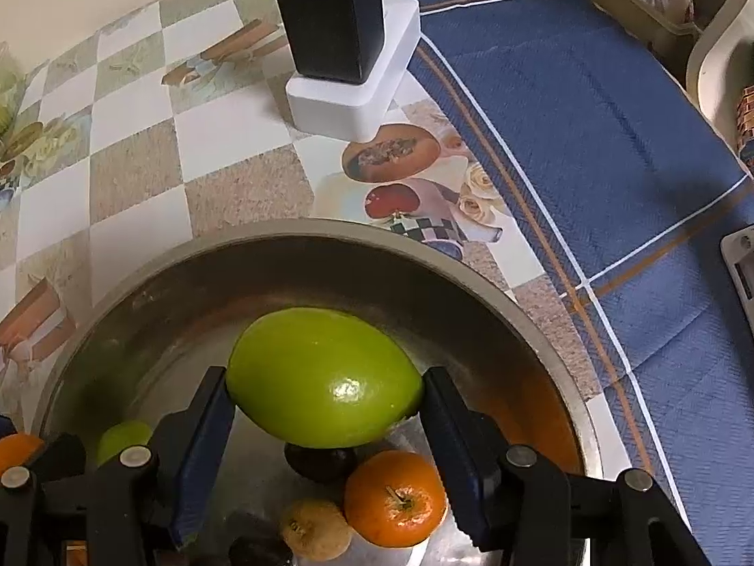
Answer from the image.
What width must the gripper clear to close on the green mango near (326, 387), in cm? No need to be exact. ~4 cm
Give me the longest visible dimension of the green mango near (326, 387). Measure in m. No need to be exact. ~0.05 m
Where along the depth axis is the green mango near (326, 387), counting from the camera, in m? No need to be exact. ~0.10 m
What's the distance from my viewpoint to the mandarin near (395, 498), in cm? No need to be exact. ~12 cm
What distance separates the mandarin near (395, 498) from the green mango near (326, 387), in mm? ~59 mm
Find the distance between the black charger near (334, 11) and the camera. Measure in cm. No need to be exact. ~16 cm
